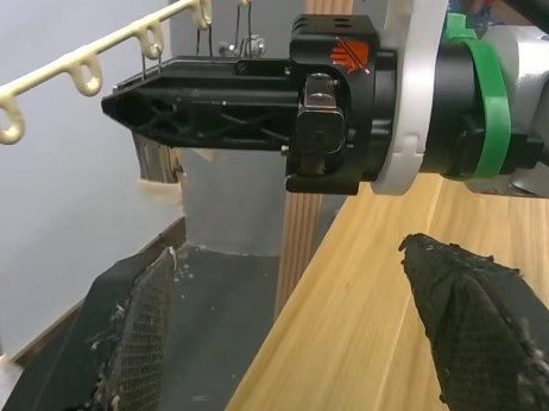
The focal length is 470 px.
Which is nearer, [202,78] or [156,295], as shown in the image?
[156,295]

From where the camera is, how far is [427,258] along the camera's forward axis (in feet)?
0.310

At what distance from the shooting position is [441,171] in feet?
0.531

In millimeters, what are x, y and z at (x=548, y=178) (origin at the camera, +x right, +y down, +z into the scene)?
(93, -9, 161)

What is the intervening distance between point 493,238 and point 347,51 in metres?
0.414

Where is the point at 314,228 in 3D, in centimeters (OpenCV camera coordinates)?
(5.1, 3.1, 61.1)

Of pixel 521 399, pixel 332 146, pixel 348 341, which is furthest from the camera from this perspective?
pixel 348 341

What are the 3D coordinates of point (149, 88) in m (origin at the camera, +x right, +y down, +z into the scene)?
(-0.041, -0.038, 0.151)

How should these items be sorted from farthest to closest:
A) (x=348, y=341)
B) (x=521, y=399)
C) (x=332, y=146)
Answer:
(x=348, y=341)
(x=332, y=146)
(x=521, y=399)

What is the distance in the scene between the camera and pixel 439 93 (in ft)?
0.483

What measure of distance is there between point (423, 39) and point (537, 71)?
43mm

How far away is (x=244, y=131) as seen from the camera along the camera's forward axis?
0.152 metres

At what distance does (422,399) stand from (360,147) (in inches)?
9.79

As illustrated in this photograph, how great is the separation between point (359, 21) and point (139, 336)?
123 mm

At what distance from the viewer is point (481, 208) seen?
534 mm

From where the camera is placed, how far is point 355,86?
142 millimetres

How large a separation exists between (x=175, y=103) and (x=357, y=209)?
39.8 centimetres

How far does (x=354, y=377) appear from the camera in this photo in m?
0.340

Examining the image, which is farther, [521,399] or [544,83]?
[544,83]

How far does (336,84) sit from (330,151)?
0.020 metres

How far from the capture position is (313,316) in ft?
1.267

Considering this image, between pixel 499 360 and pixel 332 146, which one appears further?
pixel 332 146

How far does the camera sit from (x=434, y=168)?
0.525 feet
